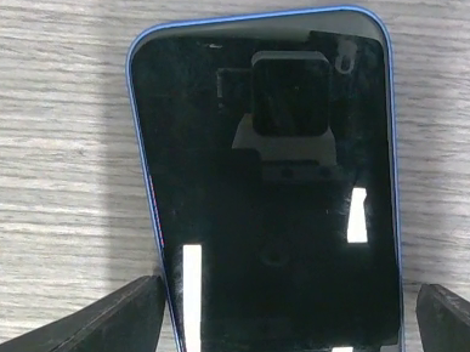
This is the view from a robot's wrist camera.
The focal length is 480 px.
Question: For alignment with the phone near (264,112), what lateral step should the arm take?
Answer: 6 millimetres to the left

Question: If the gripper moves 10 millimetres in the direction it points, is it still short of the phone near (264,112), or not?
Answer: yes

